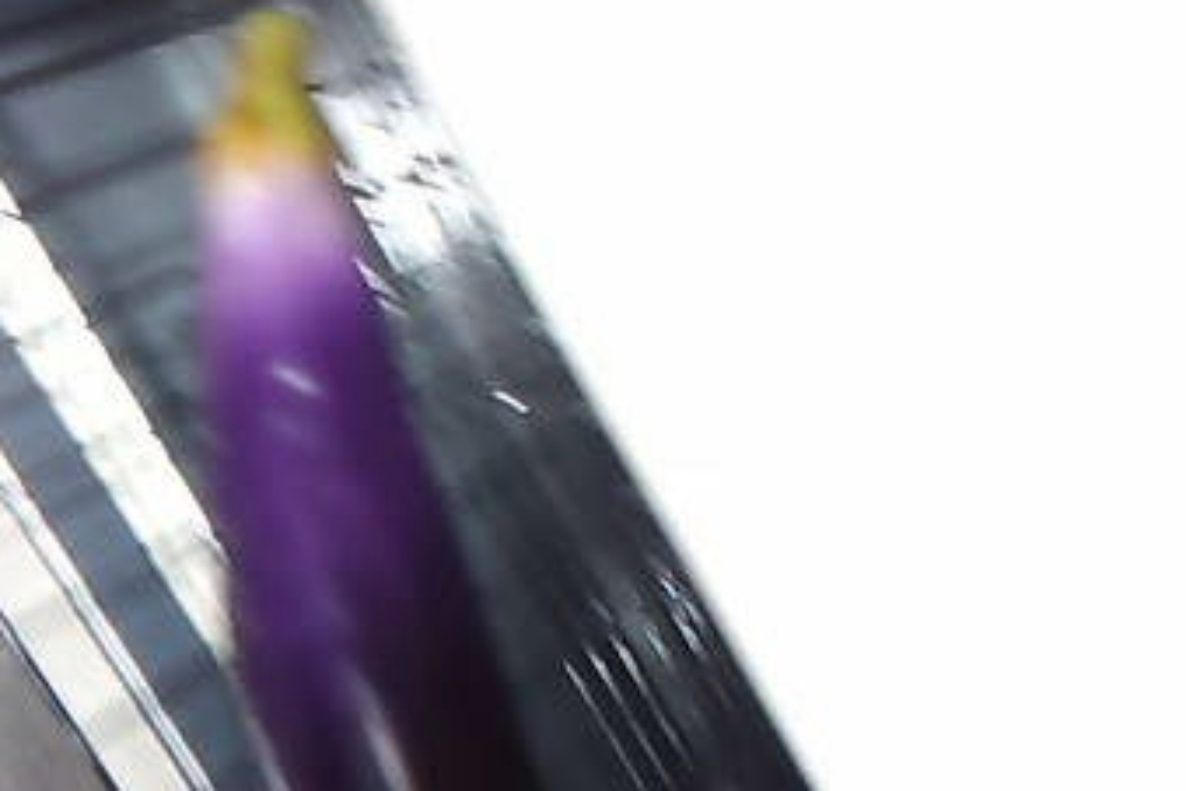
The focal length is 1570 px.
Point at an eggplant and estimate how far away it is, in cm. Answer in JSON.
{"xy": [404, 778], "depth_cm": 30.3}
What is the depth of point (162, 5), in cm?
38.2
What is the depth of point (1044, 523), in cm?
27.9
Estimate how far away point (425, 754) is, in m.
0.303
